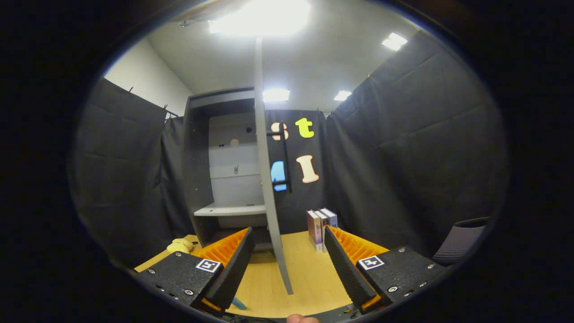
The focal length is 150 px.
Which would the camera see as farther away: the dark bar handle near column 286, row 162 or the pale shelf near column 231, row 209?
The dark bar handle.

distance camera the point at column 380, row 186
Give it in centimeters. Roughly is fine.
88 cm.

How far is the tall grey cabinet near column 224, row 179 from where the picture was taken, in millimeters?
757 mm.

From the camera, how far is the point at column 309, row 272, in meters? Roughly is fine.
0.43 m.

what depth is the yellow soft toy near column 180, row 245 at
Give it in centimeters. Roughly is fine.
48 cm.

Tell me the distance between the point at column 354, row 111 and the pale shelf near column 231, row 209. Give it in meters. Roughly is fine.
1.19 m.

